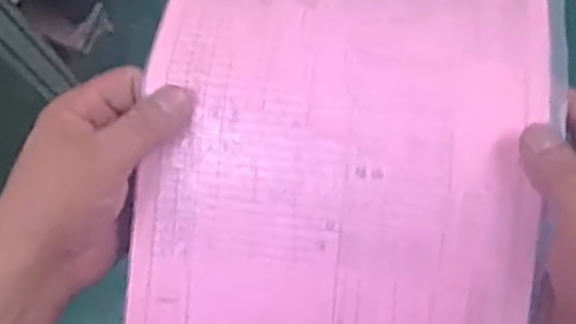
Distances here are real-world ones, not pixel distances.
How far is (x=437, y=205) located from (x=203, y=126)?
5.13 inches

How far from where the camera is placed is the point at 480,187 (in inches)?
14.89

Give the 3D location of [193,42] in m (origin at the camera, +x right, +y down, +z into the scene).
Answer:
(-0.052, -0.066, 0.416)

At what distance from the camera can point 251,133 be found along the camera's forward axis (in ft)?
1.328

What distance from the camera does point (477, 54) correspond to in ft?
1.317

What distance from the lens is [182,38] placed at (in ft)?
1.370

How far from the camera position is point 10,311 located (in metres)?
0.387

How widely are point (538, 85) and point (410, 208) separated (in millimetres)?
93

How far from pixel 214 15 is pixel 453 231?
177mm

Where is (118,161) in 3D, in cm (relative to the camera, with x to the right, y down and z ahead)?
(-8.6, 0.0, 38.3)

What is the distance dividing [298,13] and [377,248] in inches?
5.42

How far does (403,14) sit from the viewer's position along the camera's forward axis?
414 millimetres

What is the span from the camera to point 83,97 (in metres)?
0.408

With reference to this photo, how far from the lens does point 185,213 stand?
0.412m

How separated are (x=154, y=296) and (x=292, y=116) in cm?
12.5

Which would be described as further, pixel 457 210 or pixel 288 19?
pixel 288 19

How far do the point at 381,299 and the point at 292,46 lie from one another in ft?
0.472

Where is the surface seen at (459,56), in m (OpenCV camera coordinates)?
(0.091, -0.056, 0.399)

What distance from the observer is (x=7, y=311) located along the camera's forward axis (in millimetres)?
387
